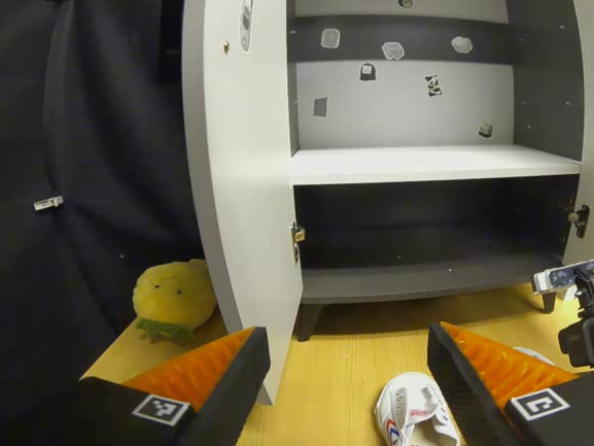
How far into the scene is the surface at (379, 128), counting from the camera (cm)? ~65.2 cm.
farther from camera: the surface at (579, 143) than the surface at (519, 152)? No.
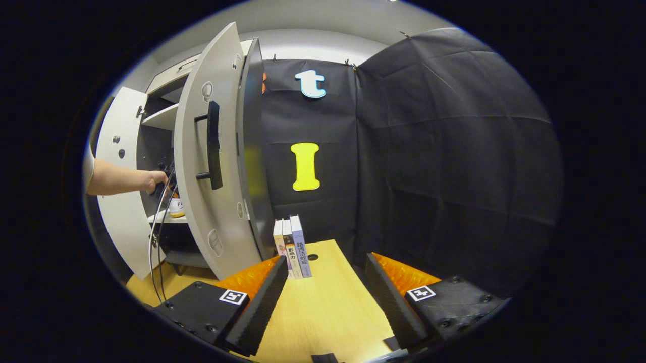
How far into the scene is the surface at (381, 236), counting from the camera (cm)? ~91.5 cm.
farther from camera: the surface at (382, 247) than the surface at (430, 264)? Yes.
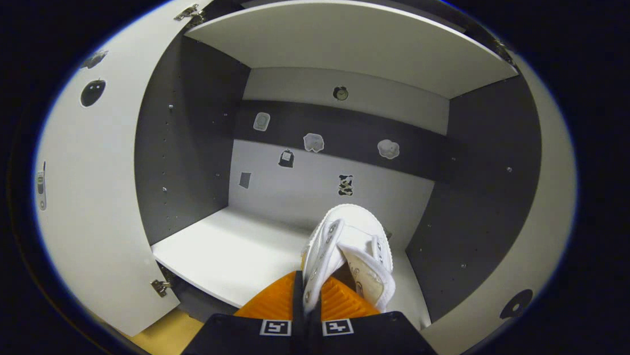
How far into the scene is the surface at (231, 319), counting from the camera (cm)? ~5.3 cm.
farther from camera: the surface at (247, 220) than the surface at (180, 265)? Yes.
